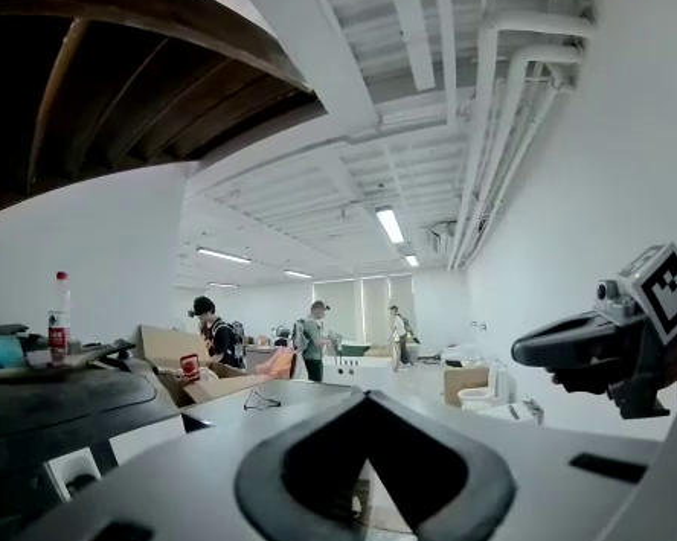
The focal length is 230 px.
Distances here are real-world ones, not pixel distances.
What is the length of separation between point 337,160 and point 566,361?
7.169 ft

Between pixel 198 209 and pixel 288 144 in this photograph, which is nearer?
pixel 288 144

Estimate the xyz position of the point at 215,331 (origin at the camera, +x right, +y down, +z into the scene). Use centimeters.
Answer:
(-139.3, 67.2, 240.9)

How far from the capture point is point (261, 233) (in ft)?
12.588

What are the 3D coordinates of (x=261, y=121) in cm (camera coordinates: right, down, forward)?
(-57.2, -107.8, 148.4)

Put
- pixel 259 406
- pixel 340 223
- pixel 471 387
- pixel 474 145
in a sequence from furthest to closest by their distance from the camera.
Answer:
pixel 340 223, pixel 471 387, pixel 474 145, pixel 259 406

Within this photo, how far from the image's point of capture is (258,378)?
1280 millimetres

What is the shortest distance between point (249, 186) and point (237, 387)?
2.165m

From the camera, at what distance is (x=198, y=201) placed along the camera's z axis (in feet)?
8.207

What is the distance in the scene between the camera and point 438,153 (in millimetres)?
1886

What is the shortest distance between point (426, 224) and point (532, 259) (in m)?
2.104

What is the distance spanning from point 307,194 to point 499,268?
273.9 centimetres

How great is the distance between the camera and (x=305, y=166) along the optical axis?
2.207m

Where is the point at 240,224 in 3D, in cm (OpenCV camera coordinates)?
(-140.8, -65.7, 317.4)

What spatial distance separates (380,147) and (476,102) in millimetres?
986

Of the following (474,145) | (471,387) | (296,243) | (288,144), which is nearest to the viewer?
(474,145)

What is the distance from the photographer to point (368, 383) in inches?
138.56

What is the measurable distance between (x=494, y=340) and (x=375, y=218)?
2.599 metres

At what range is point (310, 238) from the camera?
4.287 metres

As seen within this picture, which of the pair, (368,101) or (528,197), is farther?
(528,197)

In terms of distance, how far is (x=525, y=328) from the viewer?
185.0 cm

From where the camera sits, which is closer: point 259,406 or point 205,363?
point 259,406

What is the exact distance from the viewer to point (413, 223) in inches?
140.60
